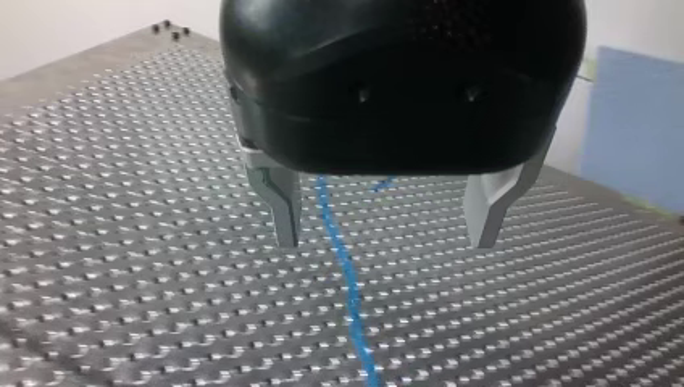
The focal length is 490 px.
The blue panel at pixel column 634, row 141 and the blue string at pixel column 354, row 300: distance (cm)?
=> That's roughly 76.7 centimetres.
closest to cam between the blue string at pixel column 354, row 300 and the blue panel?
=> Should be the blue string.
